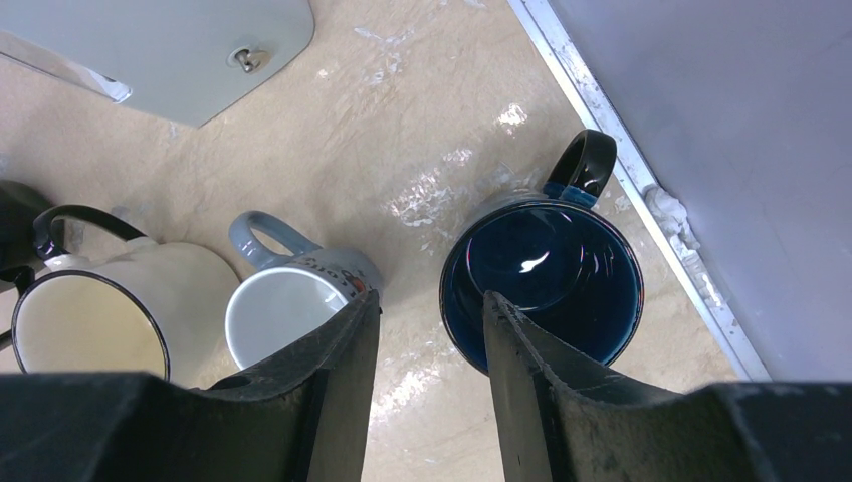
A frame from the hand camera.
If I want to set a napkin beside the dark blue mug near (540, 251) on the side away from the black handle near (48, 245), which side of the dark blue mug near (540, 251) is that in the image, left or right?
right
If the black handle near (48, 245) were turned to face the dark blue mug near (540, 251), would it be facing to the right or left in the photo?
right
